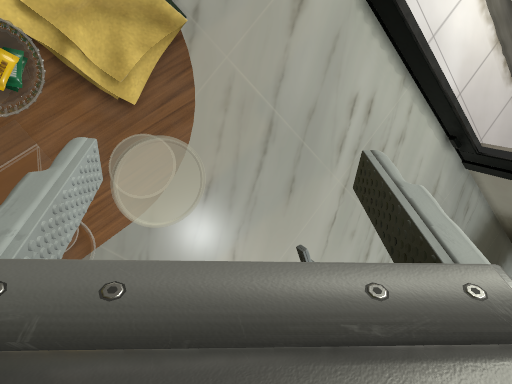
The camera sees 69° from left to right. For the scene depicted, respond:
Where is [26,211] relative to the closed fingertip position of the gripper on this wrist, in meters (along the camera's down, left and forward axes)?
(0.017, 0.055, -0.057)

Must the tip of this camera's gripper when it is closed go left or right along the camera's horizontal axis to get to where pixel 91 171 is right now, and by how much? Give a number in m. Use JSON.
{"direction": "left", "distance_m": 0.053}

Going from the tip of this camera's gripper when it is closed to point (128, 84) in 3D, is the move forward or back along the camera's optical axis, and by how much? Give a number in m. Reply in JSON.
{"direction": "forward", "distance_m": 0.318}

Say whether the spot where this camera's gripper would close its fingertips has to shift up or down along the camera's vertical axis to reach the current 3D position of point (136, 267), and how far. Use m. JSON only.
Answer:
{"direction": "down", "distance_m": 0.027}

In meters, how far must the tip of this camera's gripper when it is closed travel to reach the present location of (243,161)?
0.973

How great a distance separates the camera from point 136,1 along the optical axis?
0.442 m

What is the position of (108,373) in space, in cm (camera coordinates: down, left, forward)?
(2.6, 2.1, 5.5)

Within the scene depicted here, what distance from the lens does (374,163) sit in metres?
0.153

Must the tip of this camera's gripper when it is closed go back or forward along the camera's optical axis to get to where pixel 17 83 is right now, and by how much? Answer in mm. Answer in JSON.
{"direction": "forward", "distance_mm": 254}

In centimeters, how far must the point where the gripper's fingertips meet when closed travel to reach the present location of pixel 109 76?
37.5

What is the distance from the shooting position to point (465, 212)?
1.837 m

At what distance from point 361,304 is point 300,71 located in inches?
45.03

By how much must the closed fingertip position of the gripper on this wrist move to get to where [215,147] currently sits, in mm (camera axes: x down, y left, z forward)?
(-116, 106, 911)

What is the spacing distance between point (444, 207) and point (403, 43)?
83.3 centimetres

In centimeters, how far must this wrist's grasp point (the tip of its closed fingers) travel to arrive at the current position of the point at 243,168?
97.9

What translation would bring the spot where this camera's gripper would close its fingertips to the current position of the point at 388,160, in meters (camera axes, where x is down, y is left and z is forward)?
(-0.001, -0.065, -0.008)

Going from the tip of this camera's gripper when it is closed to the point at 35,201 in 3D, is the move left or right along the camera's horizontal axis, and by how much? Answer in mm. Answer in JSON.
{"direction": "left", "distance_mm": 55}

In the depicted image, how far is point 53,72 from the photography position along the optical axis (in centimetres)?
44.6

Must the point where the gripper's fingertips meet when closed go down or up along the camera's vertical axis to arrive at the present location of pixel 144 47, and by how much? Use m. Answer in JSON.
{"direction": "up", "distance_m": 0.171}

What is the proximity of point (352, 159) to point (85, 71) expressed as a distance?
1061 mm
